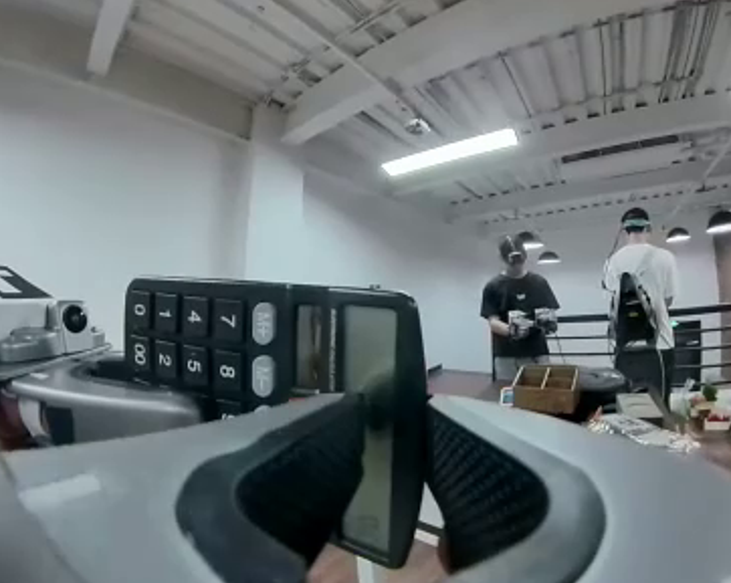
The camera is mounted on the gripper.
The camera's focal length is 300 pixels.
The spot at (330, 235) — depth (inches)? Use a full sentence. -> The camera is separated from the spot at (330, 235) by 133.6 in.
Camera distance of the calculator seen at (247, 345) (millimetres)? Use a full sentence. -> The calculator seen at (247, 345) lies at roughly 125 mm from the camera.
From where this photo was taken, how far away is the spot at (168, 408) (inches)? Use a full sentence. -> Measured from the camera, the spot at (168, 408) is 4.5 in away.
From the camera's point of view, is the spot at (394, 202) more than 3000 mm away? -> Yes
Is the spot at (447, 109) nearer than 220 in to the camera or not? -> Yes
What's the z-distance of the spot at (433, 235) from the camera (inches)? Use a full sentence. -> Along the camera's viewing axis, the spot at (433, 235) is 192.4 in out.
